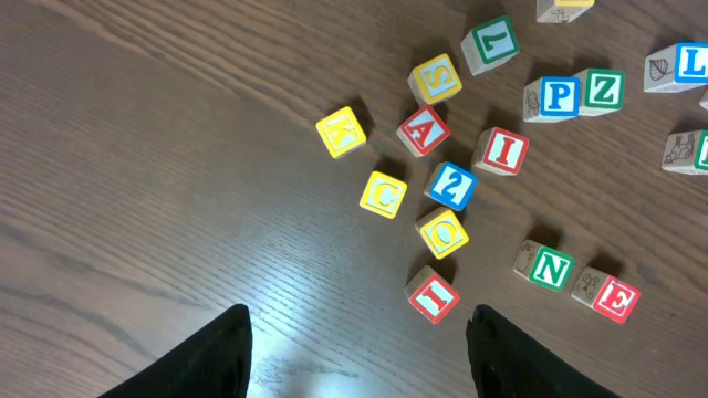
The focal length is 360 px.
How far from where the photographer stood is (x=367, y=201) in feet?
0.914

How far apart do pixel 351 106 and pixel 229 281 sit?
7.29 inches

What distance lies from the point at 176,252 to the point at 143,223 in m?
0.038

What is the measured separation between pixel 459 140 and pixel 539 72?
0.088 meters

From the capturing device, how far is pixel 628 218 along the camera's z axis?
30.7 cm

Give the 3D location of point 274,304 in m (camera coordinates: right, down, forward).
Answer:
(-0.072, 0.093, 0.316)

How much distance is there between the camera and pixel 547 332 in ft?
1.033

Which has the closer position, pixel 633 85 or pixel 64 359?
pixel 633 85

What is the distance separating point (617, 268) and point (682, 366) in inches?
4.19

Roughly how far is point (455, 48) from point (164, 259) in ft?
1.017

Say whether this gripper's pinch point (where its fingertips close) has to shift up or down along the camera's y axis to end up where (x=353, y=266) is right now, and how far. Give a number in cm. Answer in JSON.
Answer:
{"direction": "down", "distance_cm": 2.5}

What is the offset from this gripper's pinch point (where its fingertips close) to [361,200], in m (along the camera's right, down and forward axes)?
(0.004, -0.033, 0.184)

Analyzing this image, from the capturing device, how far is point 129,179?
12.22 inches

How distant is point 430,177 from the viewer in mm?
306

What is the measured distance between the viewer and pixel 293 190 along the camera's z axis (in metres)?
0.309

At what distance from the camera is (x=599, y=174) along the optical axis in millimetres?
305

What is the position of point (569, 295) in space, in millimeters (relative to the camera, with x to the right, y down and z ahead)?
(187, 84, 313)

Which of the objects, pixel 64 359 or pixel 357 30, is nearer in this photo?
pixel 357 30

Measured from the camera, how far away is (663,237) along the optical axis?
0.308 meters

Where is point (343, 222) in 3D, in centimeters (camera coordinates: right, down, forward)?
(-1.1, 2.0, 31.1)

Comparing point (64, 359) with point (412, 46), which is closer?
point (412, 46)

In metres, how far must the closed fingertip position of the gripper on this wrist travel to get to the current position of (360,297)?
0.226

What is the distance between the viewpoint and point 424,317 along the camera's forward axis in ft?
1.035

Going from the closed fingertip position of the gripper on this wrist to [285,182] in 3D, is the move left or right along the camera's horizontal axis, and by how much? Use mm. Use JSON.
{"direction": "left", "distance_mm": 60}

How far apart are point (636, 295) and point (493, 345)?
0.284 metres
